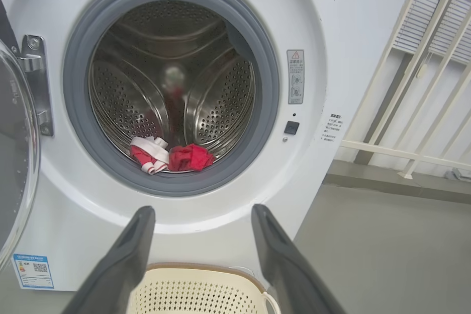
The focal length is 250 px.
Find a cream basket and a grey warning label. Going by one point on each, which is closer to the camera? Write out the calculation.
Cream basket: pixel (194, 302), depth ≈ 56.7 cm
Grey warning label: pixel (294, 54), depth ≈ 35.9 cm
Depths: 35.9 < 56.7
Closer to the camera: grey warning label
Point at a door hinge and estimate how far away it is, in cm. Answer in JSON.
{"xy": [31, 58], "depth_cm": 31.4}
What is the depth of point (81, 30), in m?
0.315
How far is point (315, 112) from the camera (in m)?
0.401
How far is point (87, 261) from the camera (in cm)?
50.9
